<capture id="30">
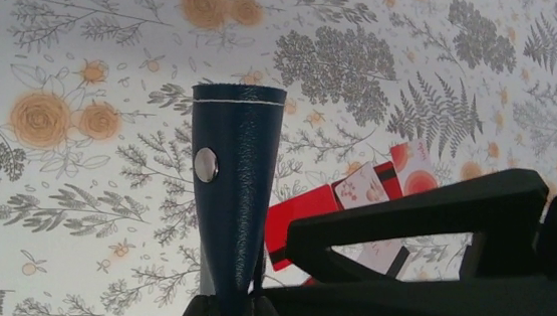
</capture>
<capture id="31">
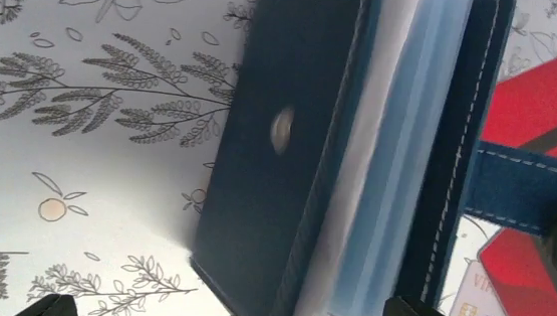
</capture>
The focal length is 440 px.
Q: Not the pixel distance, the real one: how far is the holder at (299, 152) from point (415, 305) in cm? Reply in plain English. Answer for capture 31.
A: Roughly 4.5 centimetres in a straight line.
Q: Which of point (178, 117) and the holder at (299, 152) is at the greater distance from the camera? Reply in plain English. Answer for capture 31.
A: I think point (178, 117).
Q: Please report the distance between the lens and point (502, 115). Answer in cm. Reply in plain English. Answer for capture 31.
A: 23.6 centimetres.
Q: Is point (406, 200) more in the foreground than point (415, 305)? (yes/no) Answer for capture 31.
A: No
